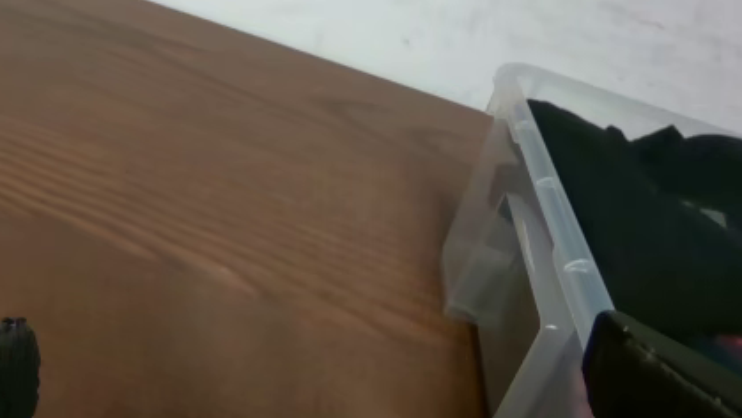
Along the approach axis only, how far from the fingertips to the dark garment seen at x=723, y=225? 149mm.
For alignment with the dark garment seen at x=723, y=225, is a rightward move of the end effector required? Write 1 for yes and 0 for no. 1
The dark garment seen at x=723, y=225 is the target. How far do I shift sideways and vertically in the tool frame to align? Right 196mm, down 79mm.
